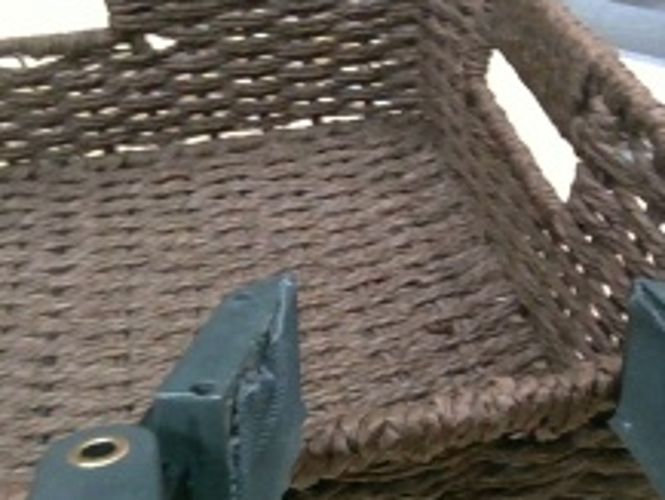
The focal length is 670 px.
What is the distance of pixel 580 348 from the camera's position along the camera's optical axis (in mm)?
227

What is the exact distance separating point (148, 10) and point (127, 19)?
1.1 cm

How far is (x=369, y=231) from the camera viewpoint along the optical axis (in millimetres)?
302

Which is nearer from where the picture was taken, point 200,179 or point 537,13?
point 537,13

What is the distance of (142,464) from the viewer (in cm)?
6.6

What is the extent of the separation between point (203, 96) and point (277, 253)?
97 mm

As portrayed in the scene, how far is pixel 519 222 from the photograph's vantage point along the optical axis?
26.3cm

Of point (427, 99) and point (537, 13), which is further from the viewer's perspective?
point (427, 99)

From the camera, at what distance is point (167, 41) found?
1.068 feet

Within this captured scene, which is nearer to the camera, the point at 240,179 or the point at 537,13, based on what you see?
the point at 537,13

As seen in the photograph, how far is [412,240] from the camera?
29.7cm

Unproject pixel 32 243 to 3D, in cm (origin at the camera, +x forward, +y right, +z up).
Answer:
(30.4, -12.9, 0.2)

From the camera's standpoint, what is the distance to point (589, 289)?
0.218 m

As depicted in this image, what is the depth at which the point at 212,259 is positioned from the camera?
11.63 inches

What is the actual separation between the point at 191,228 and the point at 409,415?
22.0 centimetres

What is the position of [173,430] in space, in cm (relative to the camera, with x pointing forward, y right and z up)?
(7.2, -1.7, -1.9)

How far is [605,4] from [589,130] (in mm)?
1665

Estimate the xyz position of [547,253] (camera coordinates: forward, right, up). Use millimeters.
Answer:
(245, 81, -1)

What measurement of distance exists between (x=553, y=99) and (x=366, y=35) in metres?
0.132

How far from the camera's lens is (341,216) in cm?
31.0

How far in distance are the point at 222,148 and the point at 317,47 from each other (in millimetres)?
69
